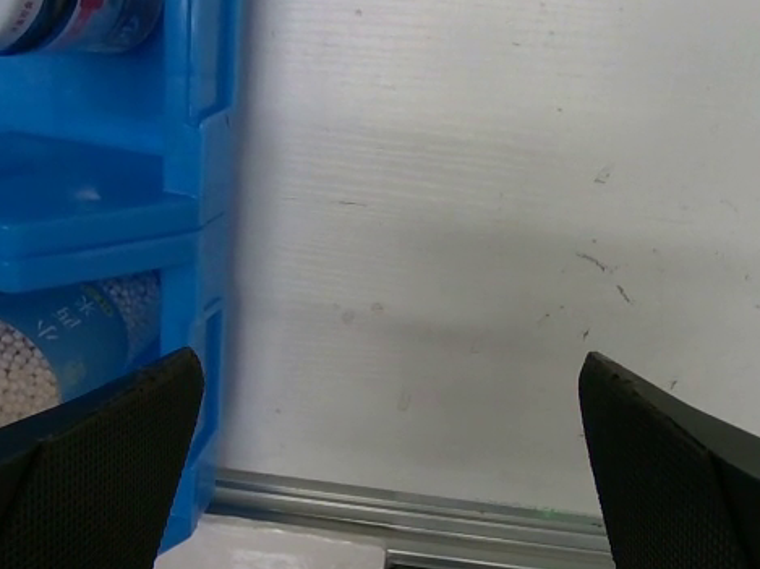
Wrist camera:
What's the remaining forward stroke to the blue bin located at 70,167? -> about 0.116 m
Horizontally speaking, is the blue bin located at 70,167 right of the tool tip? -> no
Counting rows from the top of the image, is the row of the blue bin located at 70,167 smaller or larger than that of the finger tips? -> smaller
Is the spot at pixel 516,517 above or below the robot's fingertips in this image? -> below
